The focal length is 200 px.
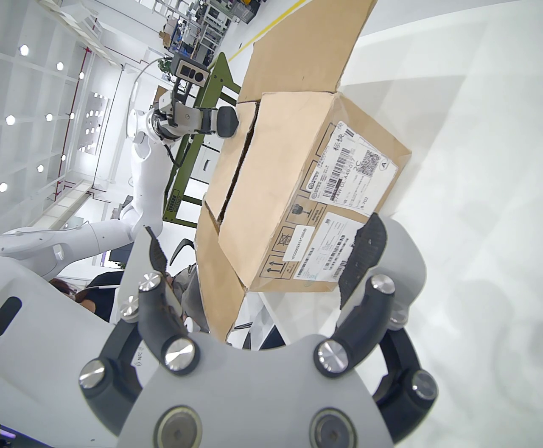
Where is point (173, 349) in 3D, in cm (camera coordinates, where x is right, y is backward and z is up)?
(-2.5, -5.3, -3.7)

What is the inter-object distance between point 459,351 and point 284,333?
29.1 centimetres

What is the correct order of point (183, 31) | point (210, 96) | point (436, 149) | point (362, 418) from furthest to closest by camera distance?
point (183, 31)
point (210, 96)
point (436, 149)
point (362, 418)

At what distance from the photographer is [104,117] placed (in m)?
5.346

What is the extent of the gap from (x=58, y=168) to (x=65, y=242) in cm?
693.1

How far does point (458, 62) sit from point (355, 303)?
347mm

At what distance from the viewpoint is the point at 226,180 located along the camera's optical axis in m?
0.390

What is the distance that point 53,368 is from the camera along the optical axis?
26.9cm

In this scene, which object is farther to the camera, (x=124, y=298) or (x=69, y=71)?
(x=69, y=71)

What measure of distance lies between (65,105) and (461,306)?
24.820 feet

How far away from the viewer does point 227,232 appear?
30.2 centimetres

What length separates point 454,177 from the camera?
0.709 feet

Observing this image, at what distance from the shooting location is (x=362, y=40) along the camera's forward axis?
0.376m

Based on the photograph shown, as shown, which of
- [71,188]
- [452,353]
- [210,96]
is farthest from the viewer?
[71,188]

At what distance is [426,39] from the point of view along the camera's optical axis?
0.264 metres

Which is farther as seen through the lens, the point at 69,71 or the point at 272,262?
the point at 69,71

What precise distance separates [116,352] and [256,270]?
0.177 metres

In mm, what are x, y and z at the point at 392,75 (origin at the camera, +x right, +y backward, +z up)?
(211, -306, 224)

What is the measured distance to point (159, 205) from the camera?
23.12 inches

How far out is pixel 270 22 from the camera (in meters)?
2.631

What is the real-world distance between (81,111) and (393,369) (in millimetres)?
7542

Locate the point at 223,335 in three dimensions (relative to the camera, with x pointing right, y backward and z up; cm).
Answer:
(-5.5, -27.2, -16.7)

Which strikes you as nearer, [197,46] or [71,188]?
[197,46]
